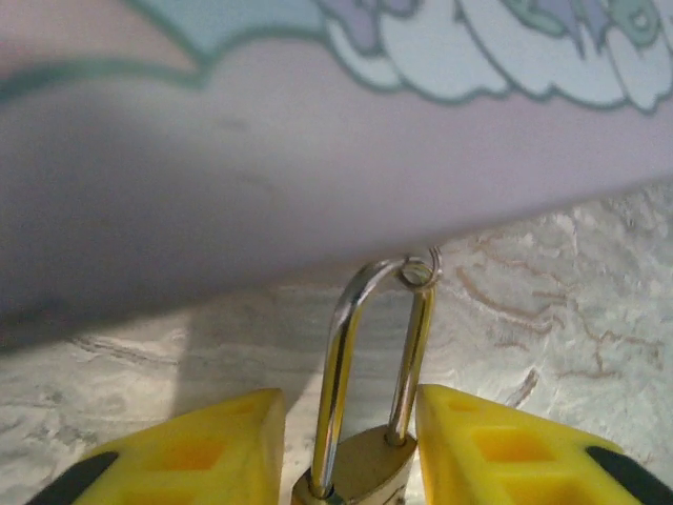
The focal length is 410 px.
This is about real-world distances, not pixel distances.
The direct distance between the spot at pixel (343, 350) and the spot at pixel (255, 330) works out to 34 mm.
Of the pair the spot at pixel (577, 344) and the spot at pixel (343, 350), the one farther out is the spot at pixel (577, 344).
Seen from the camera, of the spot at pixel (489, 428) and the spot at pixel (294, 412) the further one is the spot at pixel (294, 412).
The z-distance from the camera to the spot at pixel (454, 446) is 65 mm.
